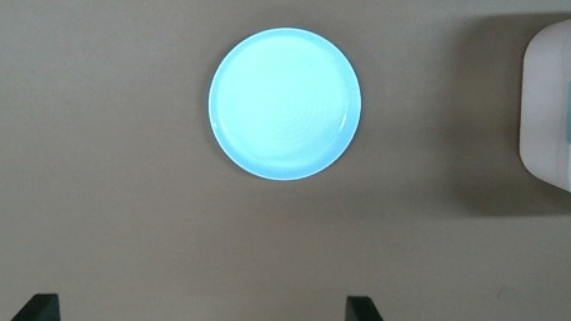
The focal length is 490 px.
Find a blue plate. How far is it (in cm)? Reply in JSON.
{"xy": [285, 103], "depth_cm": 60.5}
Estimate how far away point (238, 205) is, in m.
0.62
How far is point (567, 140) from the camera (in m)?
0.47
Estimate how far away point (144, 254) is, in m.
0.63
